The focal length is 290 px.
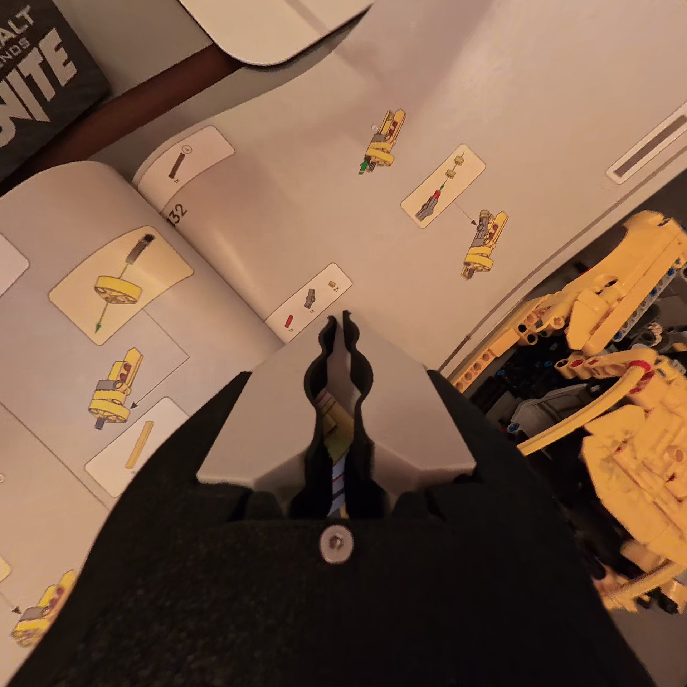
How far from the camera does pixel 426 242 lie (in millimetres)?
173

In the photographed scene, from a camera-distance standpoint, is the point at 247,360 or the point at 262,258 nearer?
the point at 247,360

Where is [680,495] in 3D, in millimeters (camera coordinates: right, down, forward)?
(130, 59, 112)

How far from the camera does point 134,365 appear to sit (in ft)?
0.415

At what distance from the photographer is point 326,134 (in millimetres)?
170

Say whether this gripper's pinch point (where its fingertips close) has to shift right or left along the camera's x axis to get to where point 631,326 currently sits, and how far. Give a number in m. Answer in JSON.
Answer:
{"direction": "right", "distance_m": 0.143}

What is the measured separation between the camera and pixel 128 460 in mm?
134

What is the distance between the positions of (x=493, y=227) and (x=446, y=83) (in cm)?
10.0

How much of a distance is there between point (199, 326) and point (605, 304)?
0.623 feet

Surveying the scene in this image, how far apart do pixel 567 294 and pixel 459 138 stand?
0.392 ft

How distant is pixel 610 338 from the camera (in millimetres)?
136

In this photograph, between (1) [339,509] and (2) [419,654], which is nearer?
(2) [419,654]

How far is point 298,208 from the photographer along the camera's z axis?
16.3cm

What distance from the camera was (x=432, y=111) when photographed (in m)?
0.184

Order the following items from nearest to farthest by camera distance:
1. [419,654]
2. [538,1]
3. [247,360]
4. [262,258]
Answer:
[419,654], [247,360], [262,258], [538,1]

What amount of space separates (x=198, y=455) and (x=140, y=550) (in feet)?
0.065

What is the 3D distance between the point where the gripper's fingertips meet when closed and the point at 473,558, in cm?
11.8

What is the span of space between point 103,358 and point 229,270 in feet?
0.226

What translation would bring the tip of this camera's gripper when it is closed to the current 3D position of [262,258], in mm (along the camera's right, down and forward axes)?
(-44, -32, 4)

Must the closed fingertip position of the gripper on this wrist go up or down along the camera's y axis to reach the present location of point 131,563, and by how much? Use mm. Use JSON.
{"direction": "down", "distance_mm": 53}

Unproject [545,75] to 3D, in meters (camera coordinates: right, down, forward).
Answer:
(0.137, -0.182, 0.195)

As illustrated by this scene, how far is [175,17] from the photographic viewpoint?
16.8cm

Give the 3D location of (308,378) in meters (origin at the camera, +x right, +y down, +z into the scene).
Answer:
(-0.011, 0.011, 0.092)

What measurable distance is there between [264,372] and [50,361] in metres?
0.112

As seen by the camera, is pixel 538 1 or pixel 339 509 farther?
pixel 538 1

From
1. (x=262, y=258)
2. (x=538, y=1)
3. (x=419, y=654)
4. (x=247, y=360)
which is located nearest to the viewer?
(x=419, y=654)

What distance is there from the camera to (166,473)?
0.212ft
